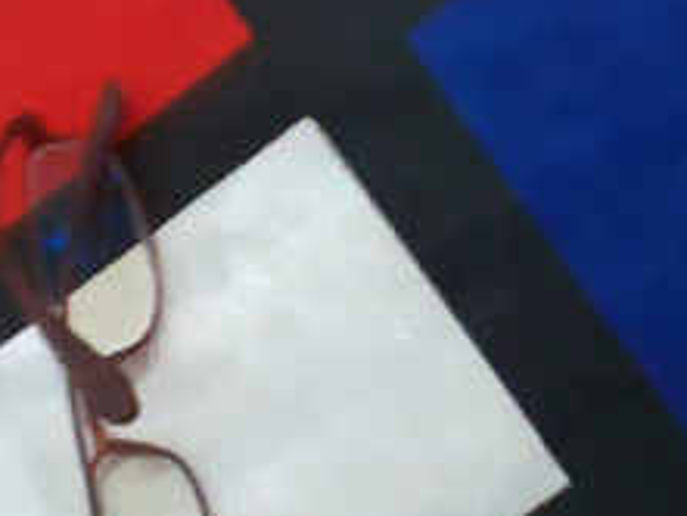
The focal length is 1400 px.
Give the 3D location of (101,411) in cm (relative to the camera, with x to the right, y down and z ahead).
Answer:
(-5.4, 3.4, 30.9)

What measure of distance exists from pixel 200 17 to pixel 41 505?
11.4 centimetres

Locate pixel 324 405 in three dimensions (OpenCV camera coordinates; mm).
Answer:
(-4, 32, 305)

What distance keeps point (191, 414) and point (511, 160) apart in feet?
0.291

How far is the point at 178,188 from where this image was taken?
0.308m

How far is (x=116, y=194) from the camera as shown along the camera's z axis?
309 mm

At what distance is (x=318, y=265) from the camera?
305 millimetres

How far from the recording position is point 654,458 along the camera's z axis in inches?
11.78

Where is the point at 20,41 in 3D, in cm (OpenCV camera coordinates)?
(-7.1, -4.7, 31.1)

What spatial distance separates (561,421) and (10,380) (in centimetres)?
12.2

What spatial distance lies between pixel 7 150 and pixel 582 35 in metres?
0.127

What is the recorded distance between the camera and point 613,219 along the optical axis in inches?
11.84

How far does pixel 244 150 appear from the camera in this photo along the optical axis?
30.7 centimetres

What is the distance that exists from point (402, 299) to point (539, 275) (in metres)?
0.030

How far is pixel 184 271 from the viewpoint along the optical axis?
30.8cm

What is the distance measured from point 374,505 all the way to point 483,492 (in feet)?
0.078

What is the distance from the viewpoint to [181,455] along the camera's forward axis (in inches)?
12.11

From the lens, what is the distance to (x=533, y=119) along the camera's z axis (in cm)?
30.2
